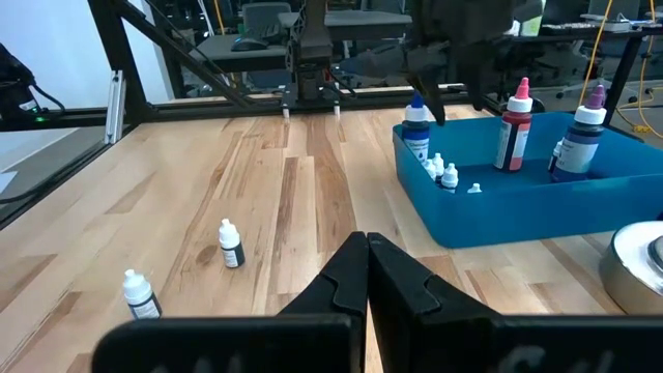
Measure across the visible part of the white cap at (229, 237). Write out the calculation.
Real size ≈ 2.4 cm
Opposite edges: (229, 222), (229, 248)
Size in pixels = 248 − 222 = 26 px
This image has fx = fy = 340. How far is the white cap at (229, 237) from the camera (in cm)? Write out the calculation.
Depth = focal length × real size ÷ size in pixels = 340 × 2.4 ÷ 26 = 31.4 cm
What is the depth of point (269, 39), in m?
1.178
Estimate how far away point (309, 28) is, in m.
0.612
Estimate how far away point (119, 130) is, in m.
0.637
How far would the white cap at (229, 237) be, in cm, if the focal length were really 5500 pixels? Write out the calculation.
Depth = focal length × real size ÷ size in pixels = 5500 × 2.4 ÷ 26 = 507.7 cm
